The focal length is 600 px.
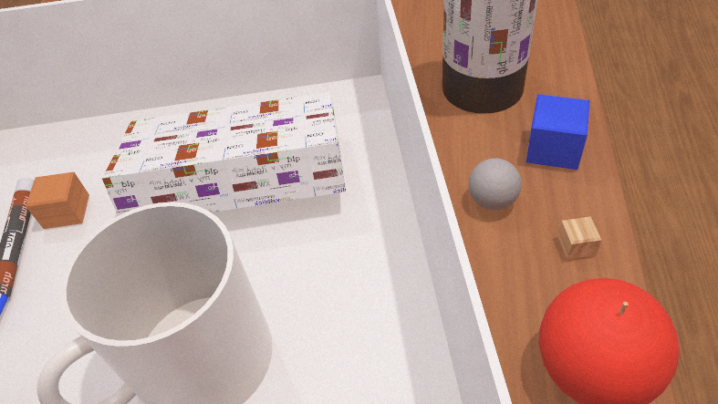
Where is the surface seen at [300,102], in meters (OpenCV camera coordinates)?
(-0.048, -0.082, 0.494)

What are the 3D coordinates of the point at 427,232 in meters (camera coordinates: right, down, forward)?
(0.047, 0.021, 0.407)

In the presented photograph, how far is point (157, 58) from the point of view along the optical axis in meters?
0.54

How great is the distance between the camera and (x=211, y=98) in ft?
1.89

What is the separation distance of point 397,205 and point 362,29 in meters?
0.17

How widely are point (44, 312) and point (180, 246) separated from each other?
0.14 metres

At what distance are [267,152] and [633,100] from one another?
128.5cm

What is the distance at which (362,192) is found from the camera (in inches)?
19.01

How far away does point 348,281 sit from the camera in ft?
1.41

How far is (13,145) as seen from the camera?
1.832ft

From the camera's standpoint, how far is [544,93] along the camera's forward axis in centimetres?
54.6

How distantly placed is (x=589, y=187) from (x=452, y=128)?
0.13 m

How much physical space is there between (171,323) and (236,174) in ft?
0.37

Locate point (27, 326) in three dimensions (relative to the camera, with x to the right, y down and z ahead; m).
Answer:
(-0.235, 0.088, 0.430)

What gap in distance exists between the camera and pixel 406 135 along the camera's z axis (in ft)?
1.46

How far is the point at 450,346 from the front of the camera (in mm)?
379

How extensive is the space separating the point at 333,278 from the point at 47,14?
12.61 inches

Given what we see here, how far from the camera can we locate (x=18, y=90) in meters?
0.54
